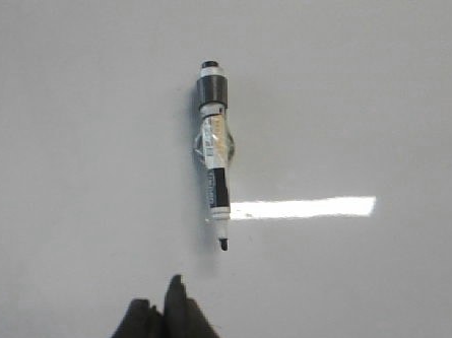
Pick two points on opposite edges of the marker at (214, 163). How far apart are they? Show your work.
Actual size ≈ 11.9 cm
Opposite edges: (214, 61), (214, 225)
Size in the image = 225 − 61 = 164 px
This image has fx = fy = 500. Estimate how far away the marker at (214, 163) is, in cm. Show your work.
Distance = focal length × actual size / size in the image = 500 × 11.9 / 164 = 36.3 cm
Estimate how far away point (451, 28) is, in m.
0.380
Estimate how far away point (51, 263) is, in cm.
37.9
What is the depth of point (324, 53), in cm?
38.2
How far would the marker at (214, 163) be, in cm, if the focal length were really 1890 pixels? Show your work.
Distance = focal length × actual size / size in the image = 1890 × 11.9 / 164 = 137.1 cm
